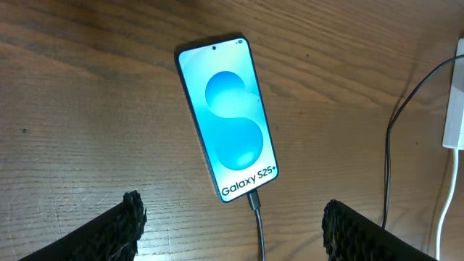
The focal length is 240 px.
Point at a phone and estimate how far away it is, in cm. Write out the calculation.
Pixel: (214, 64)
Edges: (209, 42), (247, 192)
Span in pixels = √((247 - 209)² + (192 - 42)²) = 155 px
Physical span ≈ 15.5 cm
Depth = focal length · physical span / span in pixels = 240 · 15.5 / 155 = 24.0 cm
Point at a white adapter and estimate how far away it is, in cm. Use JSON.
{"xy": [453, 134], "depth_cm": 43.3}
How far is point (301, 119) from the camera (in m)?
0.286
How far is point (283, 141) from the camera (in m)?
0.278
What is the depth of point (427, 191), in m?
0.446
